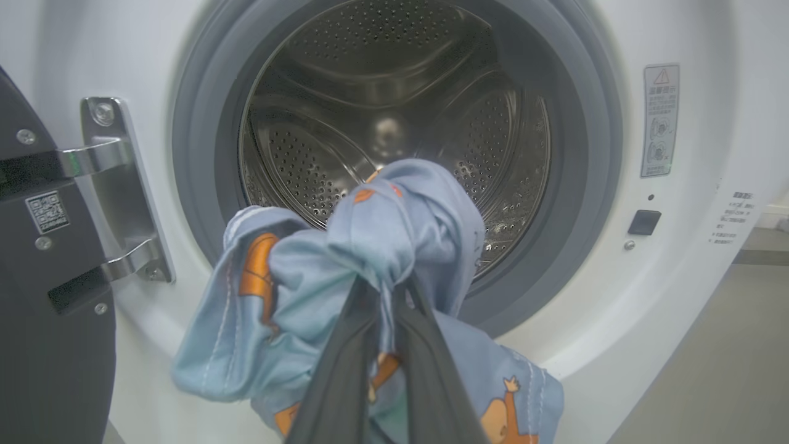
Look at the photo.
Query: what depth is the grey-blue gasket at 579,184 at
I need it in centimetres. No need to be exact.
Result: 24 centimeters
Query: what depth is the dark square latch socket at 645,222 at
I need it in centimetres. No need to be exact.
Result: 25 centimeters
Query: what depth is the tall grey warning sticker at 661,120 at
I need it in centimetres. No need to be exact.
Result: 21 centimeters
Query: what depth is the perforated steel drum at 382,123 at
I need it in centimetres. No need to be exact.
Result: 53 centimeters
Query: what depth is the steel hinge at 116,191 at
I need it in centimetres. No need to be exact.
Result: 20 centimeters
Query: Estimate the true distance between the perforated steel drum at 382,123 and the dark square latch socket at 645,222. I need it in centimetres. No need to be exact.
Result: 41 centimeters
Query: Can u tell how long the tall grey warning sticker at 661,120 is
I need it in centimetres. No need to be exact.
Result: 8 centimeters
